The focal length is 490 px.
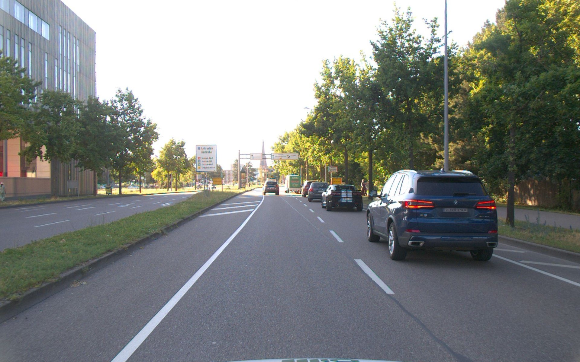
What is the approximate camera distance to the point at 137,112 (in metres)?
64.8

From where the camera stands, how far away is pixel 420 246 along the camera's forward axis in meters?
8.43

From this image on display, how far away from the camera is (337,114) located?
43.3 metres

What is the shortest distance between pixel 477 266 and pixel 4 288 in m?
7.43

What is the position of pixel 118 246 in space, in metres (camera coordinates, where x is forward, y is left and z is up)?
(9.67, 3.50, -1.30)

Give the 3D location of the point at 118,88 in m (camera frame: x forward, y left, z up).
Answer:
(63.01, 22.72, 11.10)

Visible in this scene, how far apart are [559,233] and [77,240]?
1197 cm

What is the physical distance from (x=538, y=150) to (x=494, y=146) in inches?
166

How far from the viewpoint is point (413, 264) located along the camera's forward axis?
357 inches

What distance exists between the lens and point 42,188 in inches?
2184

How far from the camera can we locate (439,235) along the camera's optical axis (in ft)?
27.4

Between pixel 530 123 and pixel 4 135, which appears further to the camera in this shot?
pixel 4 135

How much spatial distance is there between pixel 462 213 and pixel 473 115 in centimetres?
2002

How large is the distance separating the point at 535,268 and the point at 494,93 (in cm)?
815

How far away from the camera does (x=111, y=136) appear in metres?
52.8

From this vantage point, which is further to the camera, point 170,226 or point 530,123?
point 530,123

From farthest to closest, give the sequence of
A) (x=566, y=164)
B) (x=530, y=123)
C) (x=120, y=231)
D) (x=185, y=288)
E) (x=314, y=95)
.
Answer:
(x=314, y=95) > (x=530, y=123) > (x=566, y=164) > (x=120, y=231) > (x=185, y=288)

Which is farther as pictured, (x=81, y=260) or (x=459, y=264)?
(x=459, y=264)

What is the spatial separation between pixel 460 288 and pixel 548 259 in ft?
12.7

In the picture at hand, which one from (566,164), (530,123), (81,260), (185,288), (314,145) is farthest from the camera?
(314,145)

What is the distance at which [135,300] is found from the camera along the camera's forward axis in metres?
6.20

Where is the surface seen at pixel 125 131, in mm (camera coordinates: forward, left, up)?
(53631, 18601, 4861)

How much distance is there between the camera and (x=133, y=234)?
37.6 feet
